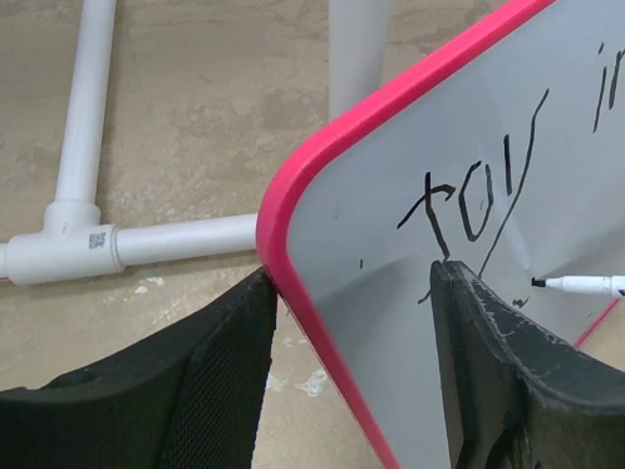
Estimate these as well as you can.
[request] OK, so which way does the whiteboard at 526,163 need to be slid to line up with the gripper, left or right in this view?
[reply] left
[request] Advancing 3.9 inches: do the gripper fingertips stop short of the whiteboard at 526,163?
[reply] no
